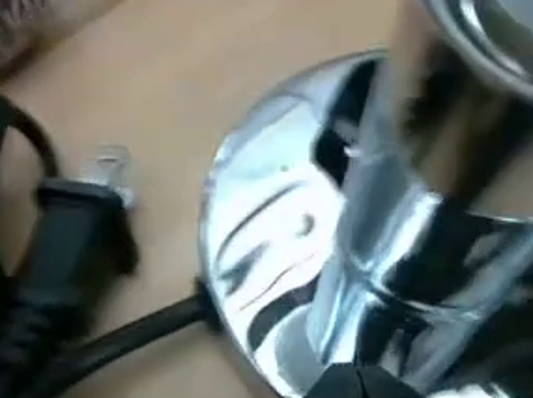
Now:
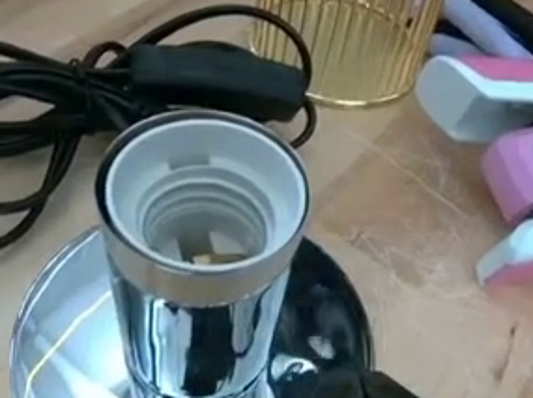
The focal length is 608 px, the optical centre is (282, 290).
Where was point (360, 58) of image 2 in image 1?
out of view
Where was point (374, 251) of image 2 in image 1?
out of view
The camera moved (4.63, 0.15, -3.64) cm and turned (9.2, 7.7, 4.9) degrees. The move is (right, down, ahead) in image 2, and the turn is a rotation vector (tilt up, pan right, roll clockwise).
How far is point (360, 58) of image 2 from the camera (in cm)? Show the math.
In image 1: out of view, so can't triangulate
Estimated depth ~ 24.2 cm
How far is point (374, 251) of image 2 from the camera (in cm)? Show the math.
In image 1: out of view, so can't triangulate
Estimated depth ~ 21.4 cm
